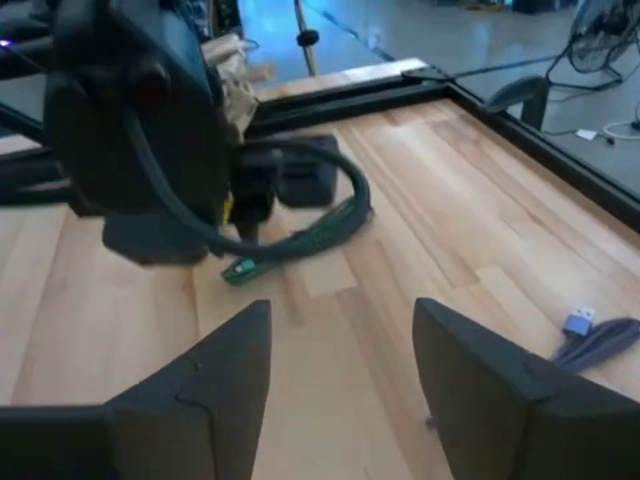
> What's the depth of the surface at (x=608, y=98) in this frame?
259.0 centimetres
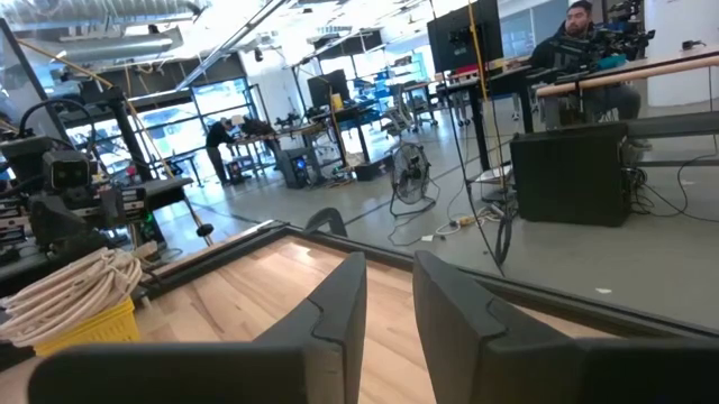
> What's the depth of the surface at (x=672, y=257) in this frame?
178.7 centimetres
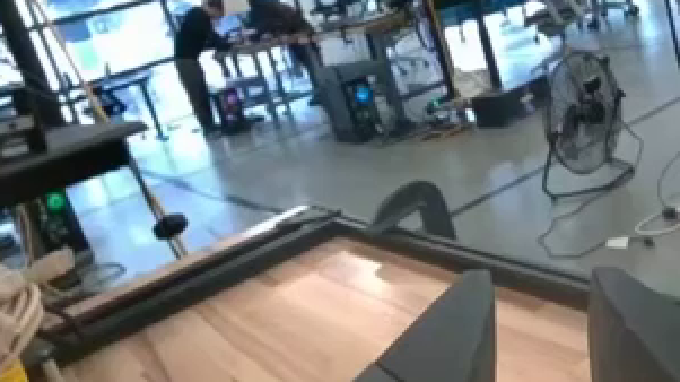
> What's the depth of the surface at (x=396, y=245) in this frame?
74.4 centimetres
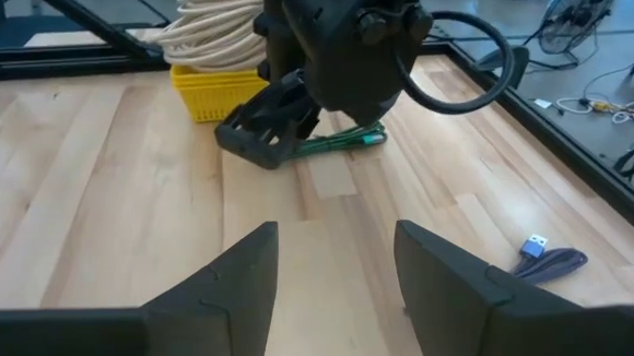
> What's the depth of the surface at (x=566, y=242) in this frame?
33.4 centimetres
